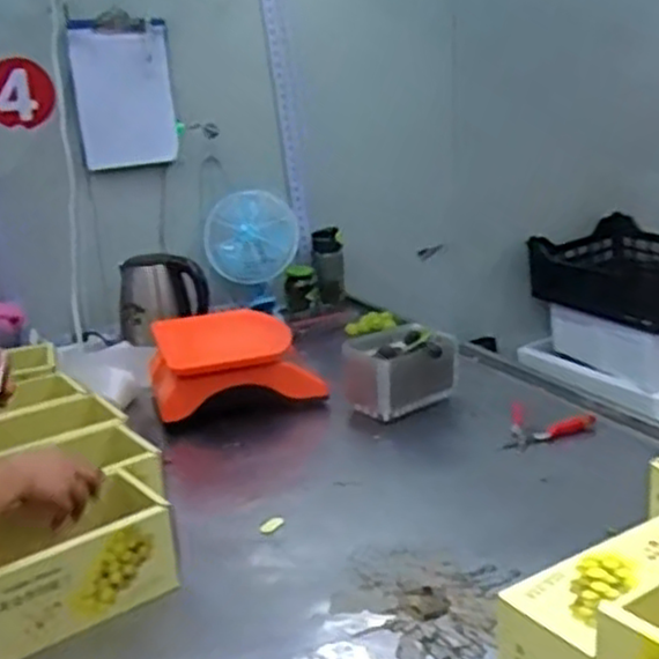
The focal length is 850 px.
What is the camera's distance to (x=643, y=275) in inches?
82.11

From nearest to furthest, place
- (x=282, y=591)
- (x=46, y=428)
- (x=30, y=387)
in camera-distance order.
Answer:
1. (x=282, y=591)
2. (x=46, y=428)
3. (x=30, y=387)

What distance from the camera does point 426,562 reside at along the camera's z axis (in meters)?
1.03

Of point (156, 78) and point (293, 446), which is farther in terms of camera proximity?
point (156, 78)

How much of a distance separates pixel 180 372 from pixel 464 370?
507mm

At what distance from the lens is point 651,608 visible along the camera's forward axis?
597 mm

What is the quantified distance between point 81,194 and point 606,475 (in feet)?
3.43

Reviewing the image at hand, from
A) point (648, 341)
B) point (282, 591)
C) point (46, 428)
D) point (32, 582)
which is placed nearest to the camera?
point (32, 582)

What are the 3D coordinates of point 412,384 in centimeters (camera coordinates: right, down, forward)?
(13.7, 9.1, 141.8)

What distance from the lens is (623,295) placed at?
2136 mm

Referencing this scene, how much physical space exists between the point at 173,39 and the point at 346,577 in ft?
3.75

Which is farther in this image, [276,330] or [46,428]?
[276,330]

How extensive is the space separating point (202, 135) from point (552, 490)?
103.8 cm

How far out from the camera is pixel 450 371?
4.882 ft

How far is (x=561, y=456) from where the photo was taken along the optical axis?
4.095 ft

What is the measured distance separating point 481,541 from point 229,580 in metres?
0.31

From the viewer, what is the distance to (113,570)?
94.5 cm

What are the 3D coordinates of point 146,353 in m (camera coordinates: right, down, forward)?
(-0.350, 0.045, 1.623)

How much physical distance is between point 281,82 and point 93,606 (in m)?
1.23

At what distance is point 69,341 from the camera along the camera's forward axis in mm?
1722

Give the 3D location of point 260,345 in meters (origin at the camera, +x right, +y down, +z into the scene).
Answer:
(-0.117, 0.026, 1.443)

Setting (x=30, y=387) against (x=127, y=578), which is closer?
(x=127, y=578)

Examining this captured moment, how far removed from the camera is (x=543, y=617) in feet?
2.32
